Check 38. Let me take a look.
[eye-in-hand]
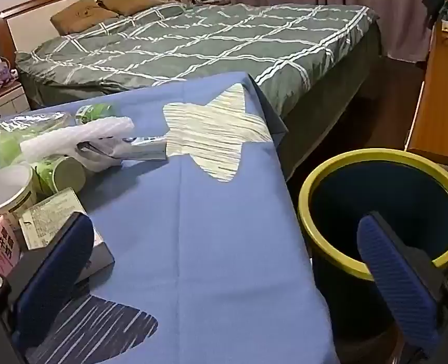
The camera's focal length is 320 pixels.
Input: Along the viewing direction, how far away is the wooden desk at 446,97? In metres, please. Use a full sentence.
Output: The camera is separated from the wooden desk at 446,97 by 0.779 m.
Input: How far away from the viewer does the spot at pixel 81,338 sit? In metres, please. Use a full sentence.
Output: The camera sees the spot at pixel 81,338 at a depth of 0.230 m.
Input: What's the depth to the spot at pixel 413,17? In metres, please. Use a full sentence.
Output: The distance between the lens and the spot at pixel 413,17 is 2.148 m.
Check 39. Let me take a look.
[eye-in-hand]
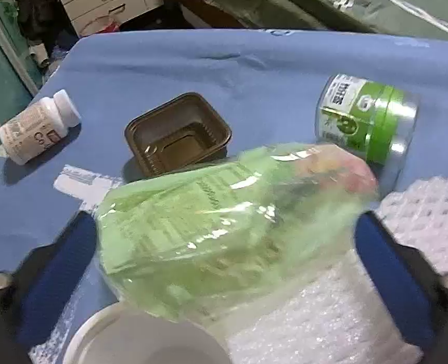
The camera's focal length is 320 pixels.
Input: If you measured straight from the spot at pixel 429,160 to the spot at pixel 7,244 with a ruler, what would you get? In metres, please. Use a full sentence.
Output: From the spot at pixel 429,160 to the spot at pixel 7,244 it is 0.360 m.
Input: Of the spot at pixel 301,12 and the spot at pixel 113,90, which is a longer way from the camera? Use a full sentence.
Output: Between the spot at pixel 301,12 and the spot at pixel 113,90, the greater distance from the camera belongs to the spot at pixel 301,12.
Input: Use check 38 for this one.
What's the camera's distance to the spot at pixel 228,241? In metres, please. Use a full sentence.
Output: Along the camera's viewing axis, the spot at pixel 228,241 is 0.303 m out.
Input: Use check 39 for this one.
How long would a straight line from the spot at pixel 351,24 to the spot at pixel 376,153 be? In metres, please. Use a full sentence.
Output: A straight line from the spot at pixel 351,24 to the spot at pixel 376,153 would be 0.585 m long.
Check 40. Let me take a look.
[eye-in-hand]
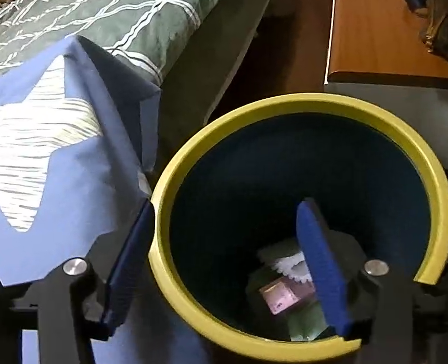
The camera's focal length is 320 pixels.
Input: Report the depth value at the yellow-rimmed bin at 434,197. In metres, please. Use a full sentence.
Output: The distance between the lens and the yellow-rimmed bin at 434,197 is 0.197 m.
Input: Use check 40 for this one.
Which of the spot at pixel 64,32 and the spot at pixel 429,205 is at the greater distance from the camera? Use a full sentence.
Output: Of the two, the spot at pixel 64,32 and the spot at pixel 429,205, the farther is the spot at pixel 64,32.
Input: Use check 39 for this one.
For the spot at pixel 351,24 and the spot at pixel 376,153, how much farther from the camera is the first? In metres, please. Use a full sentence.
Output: The spot at pixel 351,24 sits deeper in the scene than the spot at pixel 376,153, by 0.434 m.
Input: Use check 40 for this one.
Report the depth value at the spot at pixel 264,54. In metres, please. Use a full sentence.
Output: The spot at pixel 264,54 lies at roughly 1.639 m from the camera.
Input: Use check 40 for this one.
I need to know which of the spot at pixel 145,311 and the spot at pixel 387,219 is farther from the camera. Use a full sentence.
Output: Of the two, the spot at pixel 145,311 and the spot at pixel 387,219, the farther is the spot at pixel 387,219.
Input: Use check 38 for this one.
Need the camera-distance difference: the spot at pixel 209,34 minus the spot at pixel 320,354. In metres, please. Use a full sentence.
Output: Measured from the camera, the spot at pixel 209,34 sits behind the spot at pixel 320,354 by 1.443 m.
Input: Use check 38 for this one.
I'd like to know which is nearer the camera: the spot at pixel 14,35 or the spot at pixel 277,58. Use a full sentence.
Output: Of the spot at pixel 14,35 and the spot at pixel 277,58, the camera is closer to the spot at pixel 277,58.
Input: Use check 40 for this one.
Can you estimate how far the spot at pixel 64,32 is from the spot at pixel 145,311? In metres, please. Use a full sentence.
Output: The vector from the spot at pixel 145,311 to the spot at pixel 64,32 has a length of 1.154 m.
